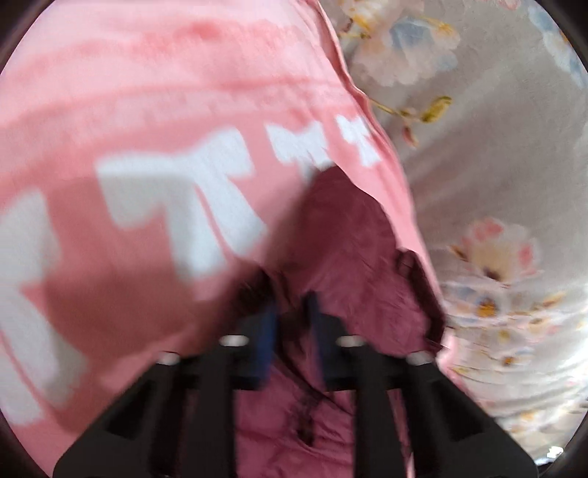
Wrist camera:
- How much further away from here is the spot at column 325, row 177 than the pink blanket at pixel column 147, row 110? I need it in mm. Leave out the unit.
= 123
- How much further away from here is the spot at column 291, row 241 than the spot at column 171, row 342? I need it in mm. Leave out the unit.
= 86
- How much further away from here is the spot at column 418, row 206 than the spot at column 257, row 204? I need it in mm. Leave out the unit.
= 248
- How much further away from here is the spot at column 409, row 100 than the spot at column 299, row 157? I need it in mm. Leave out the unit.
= 86
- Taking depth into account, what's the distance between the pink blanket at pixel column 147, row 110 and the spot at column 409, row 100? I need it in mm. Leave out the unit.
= 381
